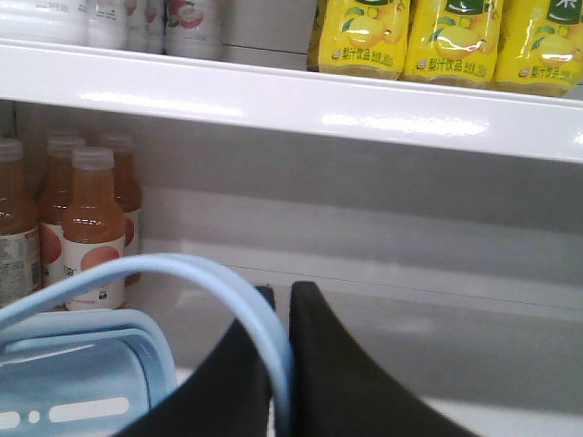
Q: Is pixel x=195, y=322 nearer to the point the photo was taken from than the shelf near x=301, y=101?
A: No.
Q: Is it more than 40 centimetres from the camera to pixel x=382, y=296?
A: Yes.
Q: Give the depth of pixel x=109, y=19 relative to the camera. Give it in centimetres.
A: 31.8 centimetres.
Q: How far off is pixel x=382, y=296 from pixel x=109, y=19, in centimetres?
A: 50.3 centimetres.
Q: For this image, determine the depth of pixel x=105, y=308. Give it in centimetres.
A: 48.4 centimetres.
Q: Based on this photo, what's the distance between the shelf near x=301, y=101 and pixel x=105, y=308, in centimetres?
A: 35.0 centimetres.
Q: If you stretched a string from pixel x=547, y=336 straight to pixel x=334, y=258, how long would it be, in centimetres?
A: 29.8 centimetres.
